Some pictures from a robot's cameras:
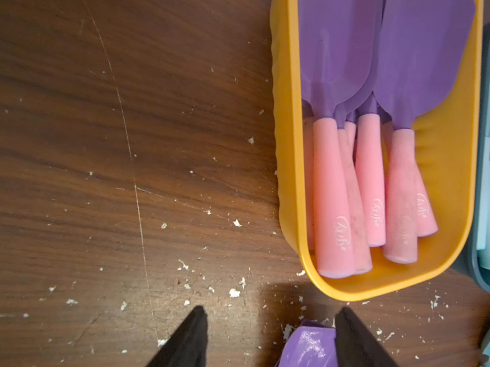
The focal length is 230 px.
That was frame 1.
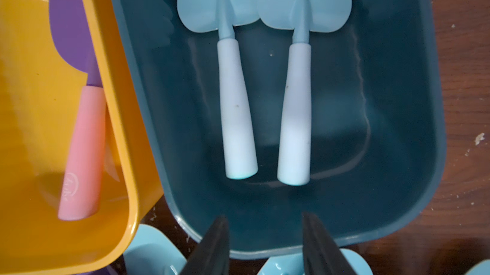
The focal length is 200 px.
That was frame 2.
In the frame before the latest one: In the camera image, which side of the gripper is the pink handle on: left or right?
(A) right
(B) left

A

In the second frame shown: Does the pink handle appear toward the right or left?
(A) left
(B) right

A

